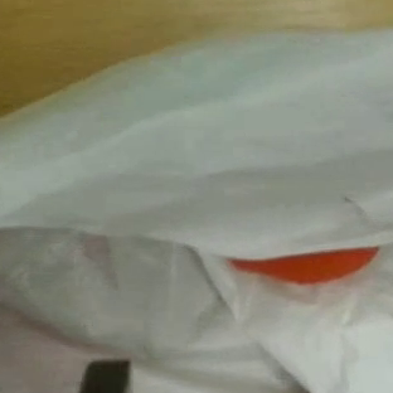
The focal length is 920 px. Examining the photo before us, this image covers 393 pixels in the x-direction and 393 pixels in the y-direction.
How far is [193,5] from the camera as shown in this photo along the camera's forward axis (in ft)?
0.946

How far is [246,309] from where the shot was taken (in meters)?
0.280

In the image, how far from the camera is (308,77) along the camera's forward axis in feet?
0.606

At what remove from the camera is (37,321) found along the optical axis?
27.7cm

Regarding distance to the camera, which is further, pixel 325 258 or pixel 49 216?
pixel 325 258

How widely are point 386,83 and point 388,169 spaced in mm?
33

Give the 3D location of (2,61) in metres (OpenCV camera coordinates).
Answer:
(-0.058, -0.041, 0.284)

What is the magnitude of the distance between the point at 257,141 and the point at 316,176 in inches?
0.78

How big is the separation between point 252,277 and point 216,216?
7.1 cm

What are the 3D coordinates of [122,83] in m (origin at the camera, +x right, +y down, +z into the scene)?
(-0.016, -0.024, 0.202)

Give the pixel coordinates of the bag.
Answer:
[267,104]

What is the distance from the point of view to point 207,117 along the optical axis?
19.3 centimetres

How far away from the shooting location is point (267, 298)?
0.914 feet

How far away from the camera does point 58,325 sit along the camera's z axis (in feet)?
0.912

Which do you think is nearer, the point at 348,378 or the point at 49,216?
the point at 49,216

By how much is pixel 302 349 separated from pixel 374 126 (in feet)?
0.325

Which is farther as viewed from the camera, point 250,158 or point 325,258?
point 325,258

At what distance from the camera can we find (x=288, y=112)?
19.1 centimetres
